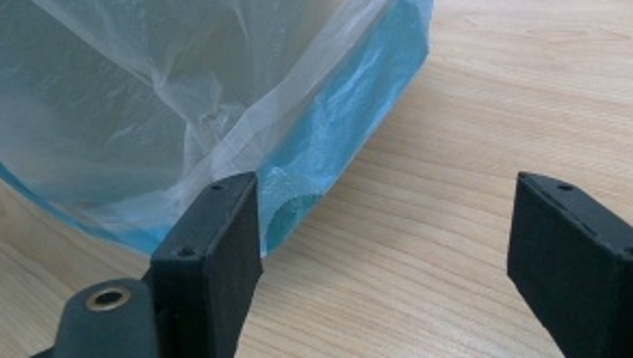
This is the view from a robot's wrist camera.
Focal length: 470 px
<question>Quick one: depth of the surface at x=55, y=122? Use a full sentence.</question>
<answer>The estimated depth of the surface at x=55, y=122 from the camera is 16.5 cm.</answer>
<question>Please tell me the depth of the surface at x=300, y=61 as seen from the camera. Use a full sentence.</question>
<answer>The surface at x=300, y=61 has a depth from the camera of 16.1 cm.</answer>
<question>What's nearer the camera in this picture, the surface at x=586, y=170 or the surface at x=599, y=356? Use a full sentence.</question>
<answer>Depth-wise, of the surface at x=586, y=170 and the surface at x=599, y=356, the nearer is the surface at x=599, y=356.</answer>
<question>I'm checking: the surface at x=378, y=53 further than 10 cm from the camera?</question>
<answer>yep</answer>
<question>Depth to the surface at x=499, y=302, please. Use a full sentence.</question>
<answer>The depth of the surface at x=499, y=302 is 16.8 cm.</answer>
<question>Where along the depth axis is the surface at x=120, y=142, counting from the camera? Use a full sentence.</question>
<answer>Relative to the camera, the surface at x=120, y=142 sits at a depth of 17.1 cm.</answer>
